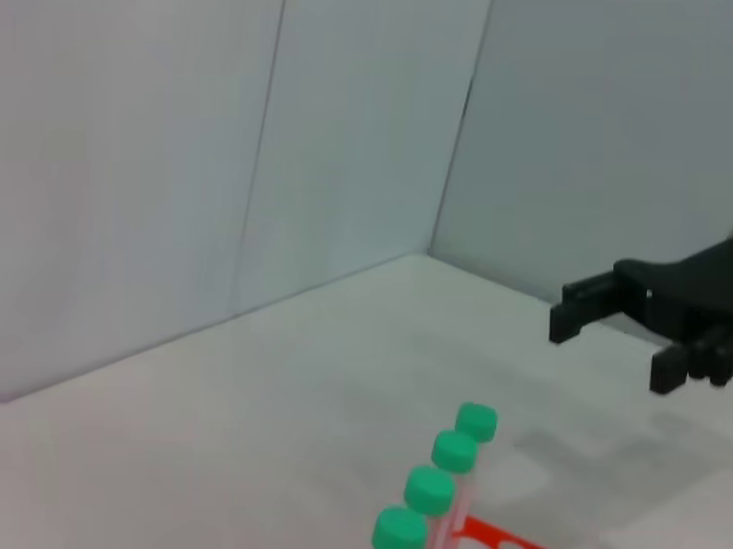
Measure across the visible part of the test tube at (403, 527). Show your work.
Physical size: about 2.2 cm
Edge pixels: (374, 527), (427, 527)
Apparent size = 427 - 374 = 53 px
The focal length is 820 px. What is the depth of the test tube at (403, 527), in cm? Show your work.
Depth = focal length * physical size / apparent size = 820 * 2.2 / 53 = 34.0 cm
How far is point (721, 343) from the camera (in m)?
0.431
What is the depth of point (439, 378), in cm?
72.4
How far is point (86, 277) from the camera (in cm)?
57.0
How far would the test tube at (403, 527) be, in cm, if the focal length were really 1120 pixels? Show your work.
Depth = focal length * physical size / apparent size = 1120 * 2.2 / 53 = 46.5 cm
